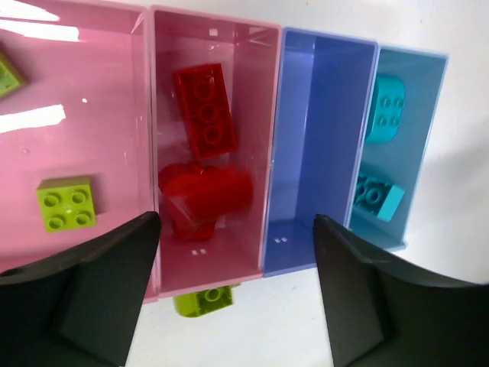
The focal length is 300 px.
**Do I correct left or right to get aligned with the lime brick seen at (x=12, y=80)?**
Left.

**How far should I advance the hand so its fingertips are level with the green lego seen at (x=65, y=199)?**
Estimated 37 mm.

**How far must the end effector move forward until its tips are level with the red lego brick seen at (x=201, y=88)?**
About 103 mm.

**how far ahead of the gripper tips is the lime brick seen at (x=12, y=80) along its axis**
The lime brick seen at (x=12, y=80): 73 mm.

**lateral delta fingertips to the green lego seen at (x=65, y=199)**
Best guess: 114 mm to the left.

